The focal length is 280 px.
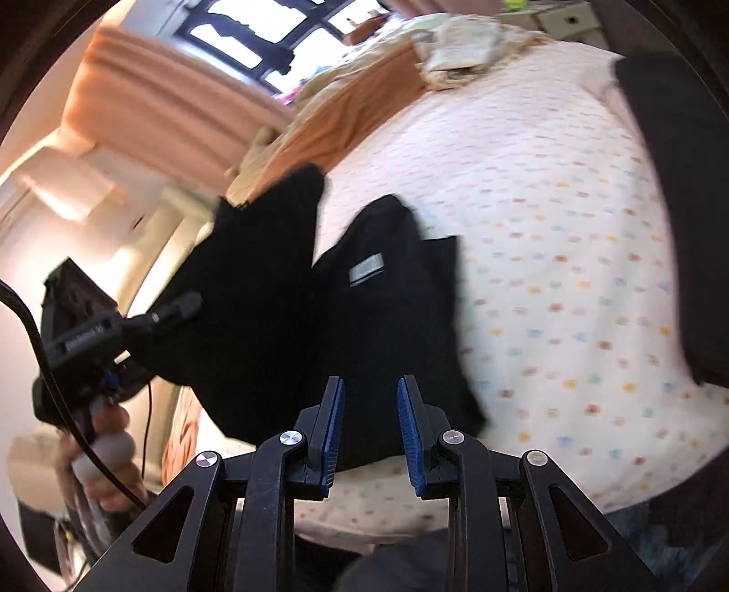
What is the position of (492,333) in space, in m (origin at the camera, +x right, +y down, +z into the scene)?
(0.102, 0.016, 0.215)

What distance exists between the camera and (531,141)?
0.850 ft

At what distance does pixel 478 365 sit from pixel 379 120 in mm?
774

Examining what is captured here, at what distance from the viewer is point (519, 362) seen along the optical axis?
0.19 meters

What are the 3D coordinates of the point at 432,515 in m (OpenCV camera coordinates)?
(0.052, 0.163, 0.180)

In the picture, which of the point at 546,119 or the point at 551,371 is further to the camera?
the point at 546,119

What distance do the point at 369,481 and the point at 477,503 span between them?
21.8 cm

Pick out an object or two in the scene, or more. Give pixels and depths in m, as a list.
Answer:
- grey tag [367, 269]: 0.328 m

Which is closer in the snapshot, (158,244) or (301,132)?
(301,132)

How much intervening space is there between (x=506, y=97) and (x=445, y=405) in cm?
49.9

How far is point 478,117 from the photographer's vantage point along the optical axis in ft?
1.20

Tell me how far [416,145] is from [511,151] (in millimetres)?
246

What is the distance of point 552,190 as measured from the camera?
0.22 m

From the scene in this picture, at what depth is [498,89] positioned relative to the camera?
35.5cm

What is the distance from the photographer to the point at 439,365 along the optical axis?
21.3 centimetres

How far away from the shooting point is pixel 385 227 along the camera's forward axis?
34.5 cm

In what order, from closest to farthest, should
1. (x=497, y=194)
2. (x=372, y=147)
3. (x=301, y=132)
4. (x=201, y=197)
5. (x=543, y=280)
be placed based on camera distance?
(x=543, y=280), (x=497, y=194), (x=372, y=147), (x=301, y=132), (x=201, y=197)

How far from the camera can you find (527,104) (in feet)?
0.95
